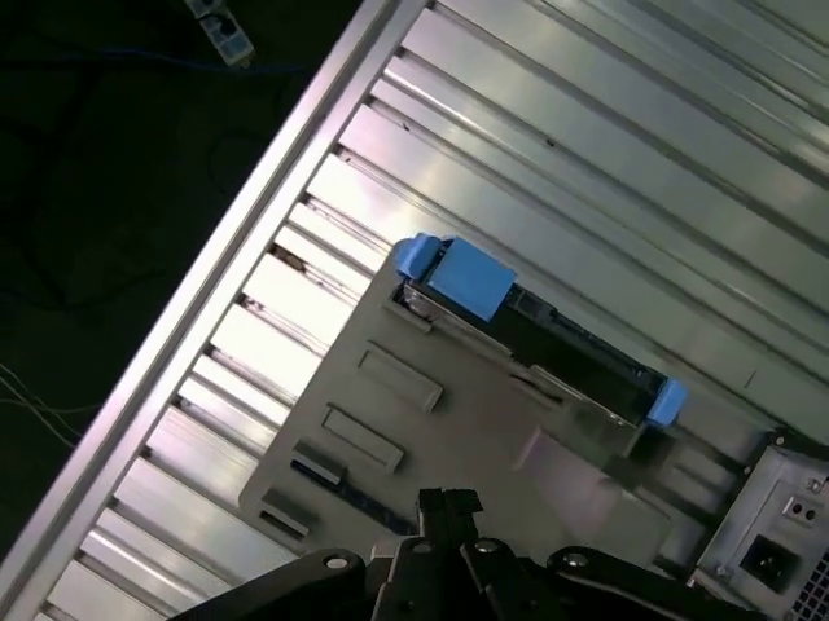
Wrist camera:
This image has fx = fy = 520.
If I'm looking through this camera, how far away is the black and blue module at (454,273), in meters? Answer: 0.185
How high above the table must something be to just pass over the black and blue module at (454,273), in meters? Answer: 0.165
